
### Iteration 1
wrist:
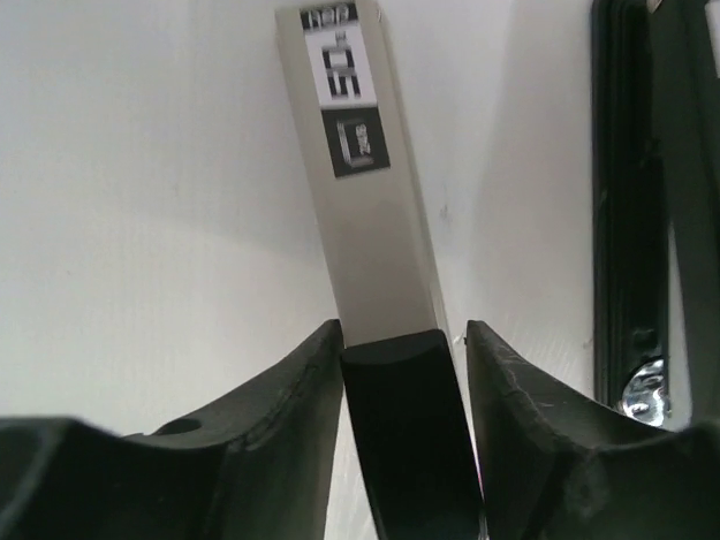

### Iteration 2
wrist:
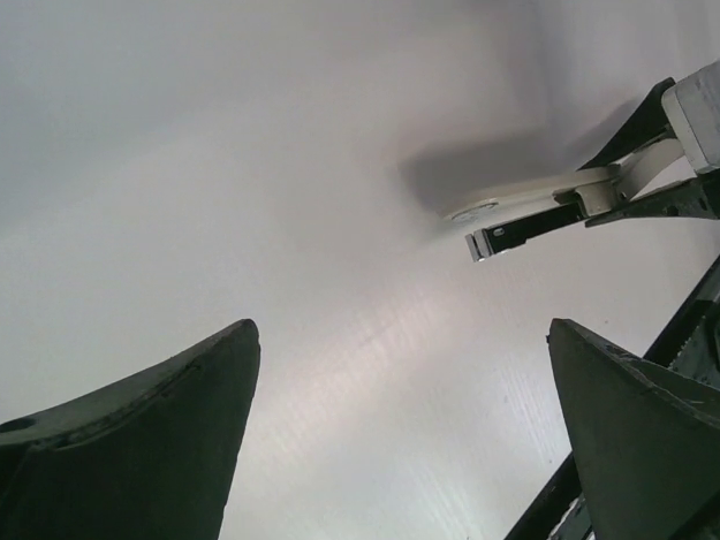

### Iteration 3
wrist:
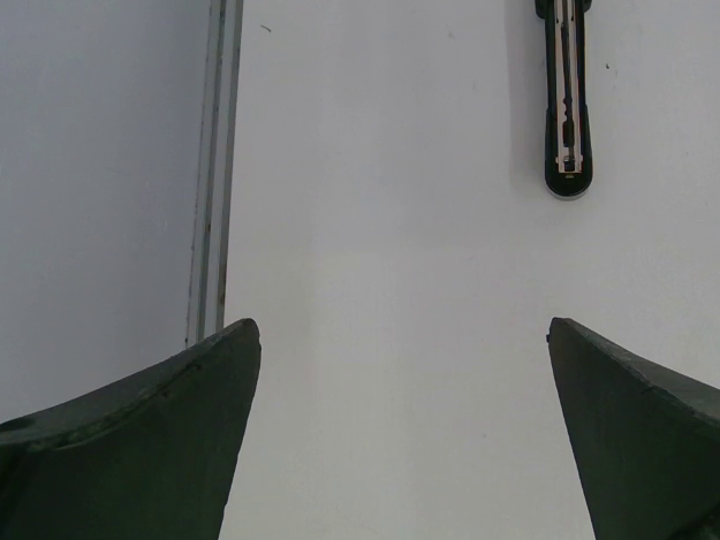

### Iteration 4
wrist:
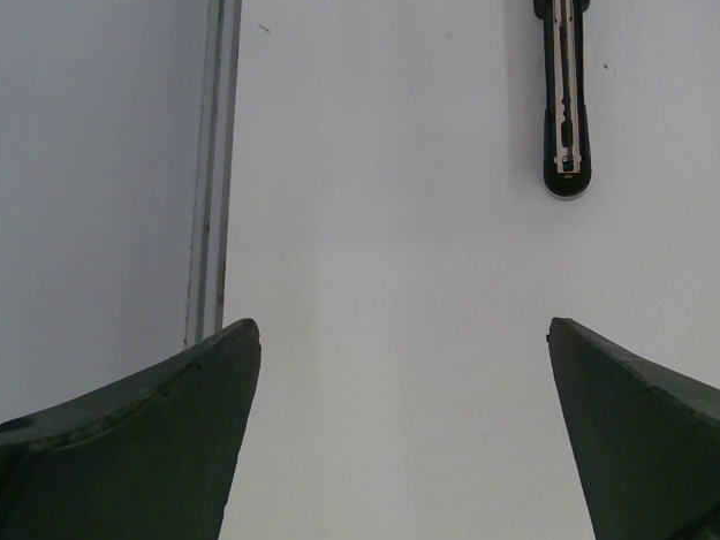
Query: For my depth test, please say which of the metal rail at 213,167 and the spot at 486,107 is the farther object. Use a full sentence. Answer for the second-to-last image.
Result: Between the metal rail at 213,167 and the spot at 486,107, the one lying at greater depth is the metal rail at 213,167.
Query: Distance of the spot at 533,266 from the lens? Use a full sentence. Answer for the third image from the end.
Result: Along the camera's viewing axis, the spot at 533,266 is 35.6 cm out.
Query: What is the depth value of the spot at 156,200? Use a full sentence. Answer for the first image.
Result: Measured from the camera, the spot at 156,200 is 16.4 cm away.
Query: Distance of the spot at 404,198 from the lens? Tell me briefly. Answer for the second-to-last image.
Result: The spot at 404,198 sits 34.8 cm from the camera.
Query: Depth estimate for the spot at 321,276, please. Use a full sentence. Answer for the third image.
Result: The distance from the camera to the spot at 321,276 comes out to 36.1 cm.
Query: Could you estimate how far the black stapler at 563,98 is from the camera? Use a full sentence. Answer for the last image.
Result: From the lens, the black stapler at 563,98 is about 29.5 cm away.
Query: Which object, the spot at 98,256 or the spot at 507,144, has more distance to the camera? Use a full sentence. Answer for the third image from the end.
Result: Given the spot at 98,256 and the spot at 507,144, the farther one from the lens is the spot at 507,144.
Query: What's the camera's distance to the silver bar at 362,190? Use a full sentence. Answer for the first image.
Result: The photo places the silver bar at 362,190 at a depth of 11.3 cm.
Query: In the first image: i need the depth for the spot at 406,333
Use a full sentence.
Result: The camera is separated from the spot at 406,333 by 11.4 cm.
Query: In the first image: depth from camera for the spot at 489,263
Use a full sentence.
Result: Looking through the camera, the spot at 489,263 is about 16.6 cm away.
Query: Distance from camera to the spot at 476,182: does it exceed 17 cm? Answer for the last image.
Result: yes
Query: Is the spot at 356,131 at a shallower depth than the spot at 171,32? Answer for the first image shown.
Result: yes
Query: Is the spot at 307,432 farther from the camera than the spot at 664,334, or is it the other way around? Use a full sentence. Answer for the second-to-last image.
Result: For the spot at 307,432 versus the spot at 664,334, the deeper object is the spot at 307,432.
